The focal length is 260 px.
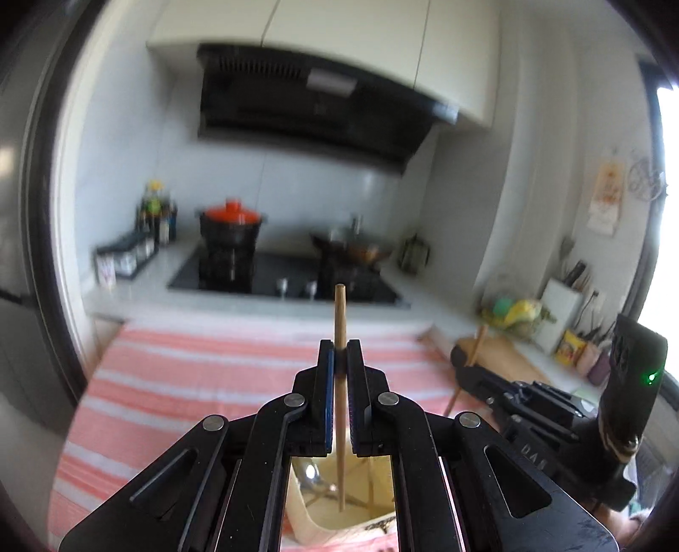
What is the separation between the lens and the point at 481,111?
727 mm

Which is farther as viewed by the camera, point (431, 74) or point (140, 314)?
point (431, 74)

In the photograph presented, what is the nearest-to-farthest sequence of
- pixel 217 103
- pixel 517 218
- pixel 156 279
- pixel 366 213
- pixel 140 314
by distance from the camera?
pixel 140 314 < pixel 156 279 < pixel 217 103 < pixel 517 218 < pixel 366 213

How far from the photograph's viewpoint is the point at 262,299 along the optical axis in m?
0.679

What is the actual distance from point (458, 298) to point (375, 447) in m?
1.006

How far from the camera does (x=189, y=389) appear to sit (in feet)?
1.301

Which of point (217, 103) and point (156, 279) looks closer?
point (156, 279)

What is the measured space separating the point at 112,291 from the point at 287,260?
65.0 centimetres

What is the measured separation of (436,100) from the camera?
27.18 inches

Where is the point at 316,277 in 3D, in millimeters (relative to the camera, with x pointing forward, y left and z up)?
(903, 71, 13)

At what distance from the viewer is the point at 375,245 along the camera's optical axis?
0.834 m

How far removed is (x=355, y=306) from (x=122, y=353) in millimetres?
632

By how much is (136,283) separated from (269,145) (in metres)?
0.731

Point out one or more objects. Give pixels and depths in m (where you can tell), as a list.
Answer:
- hob (289, 278)
- pink-striped tablecloth (191, 378): 0.423 m
- condiment rack (127, 255): 0.564 m

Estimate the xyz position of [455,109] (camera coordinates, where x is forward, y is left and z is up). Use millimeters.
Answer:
(712, -420, 608)

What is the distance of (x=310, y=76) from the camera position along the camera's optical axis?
25.18 inches

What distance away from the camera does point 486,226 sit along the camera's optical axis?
2.734 feet

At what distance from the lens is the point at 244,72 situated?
61.4 centimetres
